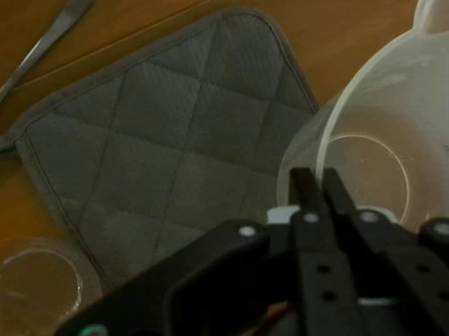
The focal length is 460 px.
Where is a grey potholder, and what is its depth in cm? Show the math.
Pixel: (161, 127)
Endpoints: (51, 210), (305, 83)
Apparent span = √((305 - 51)² + (210 - 83)²) = 284 px
Real span ≈ 20.7 cm
Distance from the camera = focal length · real span / apparent span = 460 · 20.7 / 284 = 33.5 cm
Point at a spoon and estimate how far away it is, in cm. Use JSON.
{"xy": [10, 84], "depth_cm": 31.2}
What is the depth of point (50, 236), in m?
0.323
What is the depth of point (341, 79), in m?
0.364
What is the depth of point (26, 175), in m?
0.319
